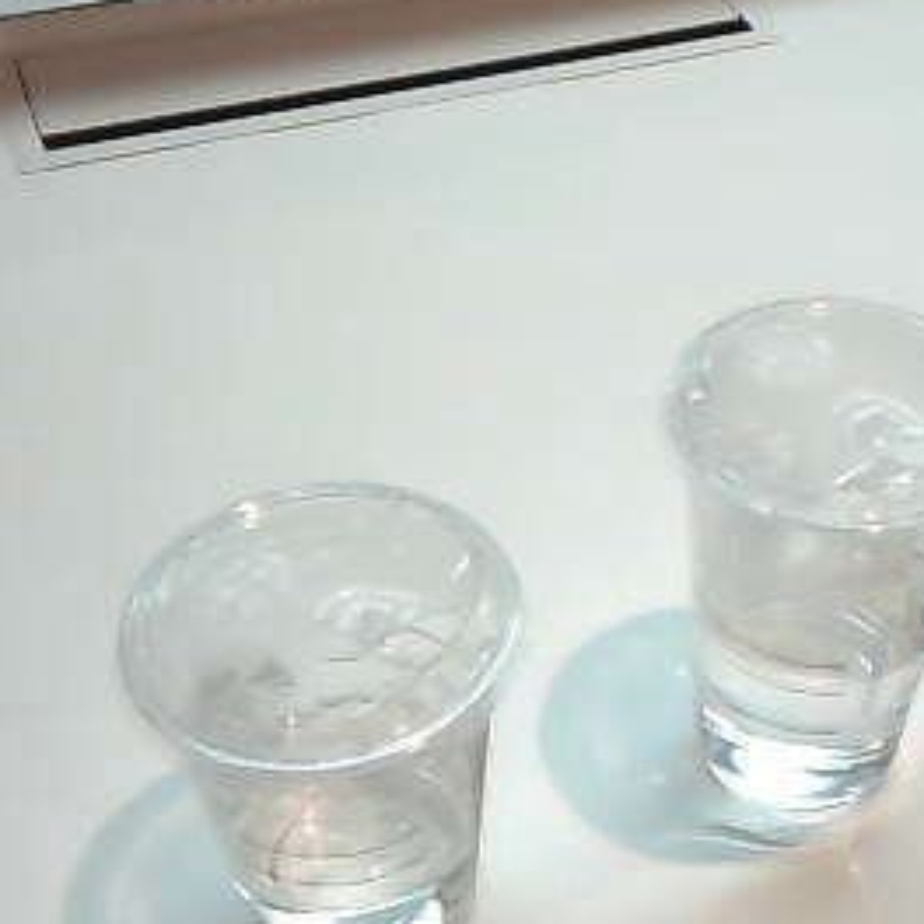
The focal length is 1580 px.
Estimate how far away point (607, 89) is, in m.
0.827
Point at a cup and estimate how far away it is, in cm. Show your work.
Location: (320, 638)
Endpoints: (130, 699), (485, 761)
Size in pixels = sqrt((485 - 130)**2 + (761 - 699)**2) = 360 px
Real size ~ 8.8 cm
Depth = focal length * real size / size in pixels = 1580 * 8.8 / 360 = 38.6 cm
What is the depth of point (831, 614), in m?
0.423
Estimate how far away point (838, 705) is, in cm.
45.1
